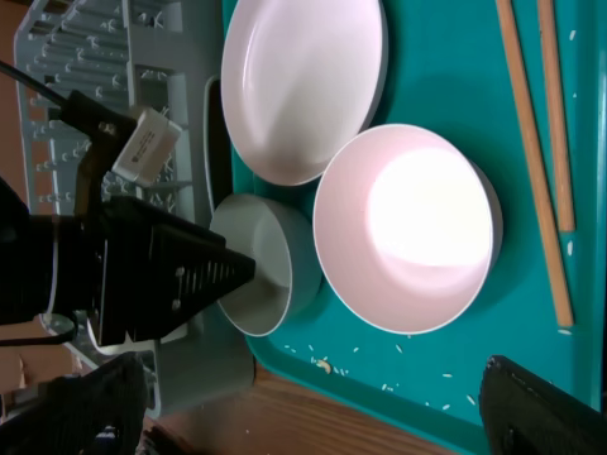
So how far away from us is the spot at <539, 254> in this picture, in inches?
8.6 inches, roughly.
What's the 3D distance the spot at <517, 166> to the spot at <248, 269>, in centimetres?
Just about 17.7 centimetres.
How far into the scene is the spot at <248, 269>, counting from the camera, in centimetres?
Roughly 28.0 centimetres from the viewpoint.
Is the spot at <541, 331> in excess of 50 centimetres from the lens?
No
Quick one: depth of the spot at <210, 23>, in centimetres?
About 39.0 centimetres.
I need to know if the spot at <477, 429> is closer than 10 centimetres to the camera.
No
